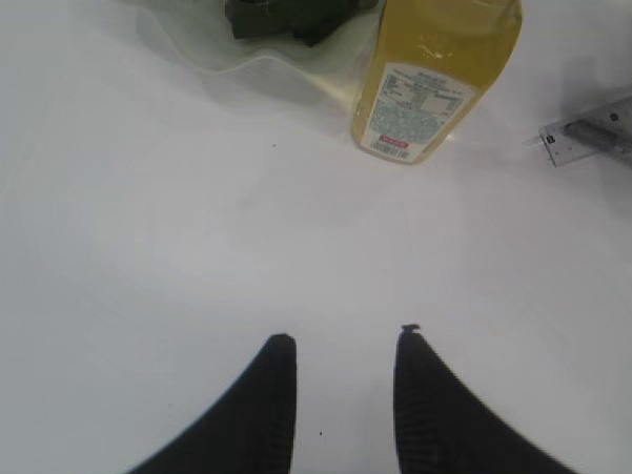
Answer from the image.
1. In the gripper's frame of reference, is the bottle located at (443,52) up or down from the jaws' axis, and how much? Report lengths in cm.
Up by 6.6 centimeters
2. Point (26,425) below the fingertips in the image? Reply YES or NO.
YES
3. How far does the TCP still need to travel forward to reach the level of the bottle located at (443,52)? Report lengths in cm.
Approx. 13.1 centimeters
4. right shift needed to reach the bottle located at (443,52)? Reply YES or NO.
YES
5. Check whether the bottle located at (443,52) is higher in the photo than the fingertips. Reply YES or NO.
YES
